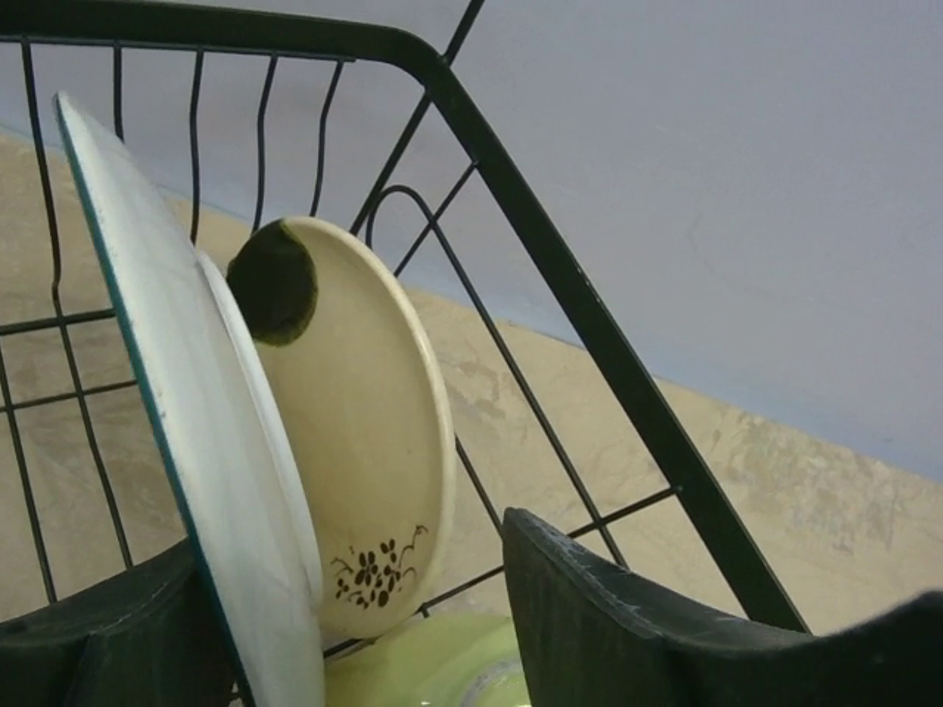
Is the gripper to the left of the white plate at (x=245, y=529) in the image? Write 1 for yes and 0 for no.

0

